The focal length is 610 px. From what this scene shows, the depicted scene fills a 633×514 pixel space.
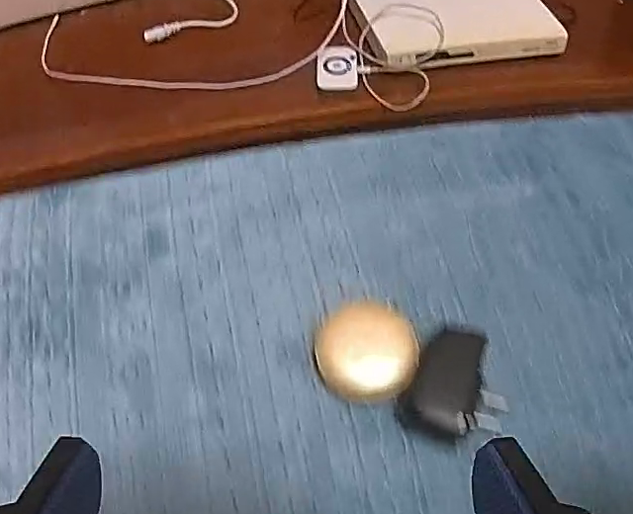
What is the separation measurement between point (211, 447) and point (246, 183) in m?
0.170

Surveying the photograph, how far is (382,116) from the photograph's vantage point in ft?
2.765

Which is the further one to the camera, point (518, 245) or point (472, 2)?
point (472, 2)

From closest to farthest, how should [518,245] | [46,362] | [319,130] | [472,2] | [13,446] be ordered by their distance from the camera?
[13,446] < [46,362] < [518,245] < [319,130] < [472,2]

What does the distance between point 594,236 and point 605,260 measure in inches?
0.71

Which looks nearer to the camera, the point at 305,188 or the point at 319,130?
the point at 305,188

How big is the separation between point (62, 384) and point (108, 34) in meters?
0.813

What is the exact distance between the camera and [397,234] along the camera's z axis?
1.197 feet

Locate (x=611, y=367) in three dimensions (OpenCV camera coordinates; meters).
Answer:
(0.171, 0.061, 0.318)

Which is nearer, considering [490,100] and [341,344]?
[341,344]

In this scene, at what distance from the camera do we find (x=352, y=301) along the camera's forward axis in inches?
13.44

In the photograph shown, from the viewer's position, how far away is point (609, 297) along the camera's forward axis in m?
0.341

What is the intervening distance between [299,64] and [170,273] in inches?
24.29

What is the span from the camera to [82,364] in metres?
0.321

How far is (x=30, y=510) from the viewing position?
82 mm

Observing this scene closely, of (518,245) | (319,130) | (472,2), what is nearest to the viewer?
(518,245)

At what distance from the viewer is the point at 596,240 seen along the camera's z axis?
363 millimetres

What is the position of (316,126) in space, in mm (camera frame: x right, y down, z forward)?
(2, -183, 839)

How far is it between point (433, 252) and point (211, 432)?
16.5cm

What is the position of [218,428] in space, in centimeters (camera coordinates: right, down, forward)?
(-5.0, 8.8, 30.3)

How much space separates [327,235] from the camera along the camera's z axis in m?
0.365

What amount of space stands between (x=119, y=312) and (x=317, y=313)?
115mm

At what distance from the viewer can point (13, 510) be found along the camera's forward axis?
81 mm
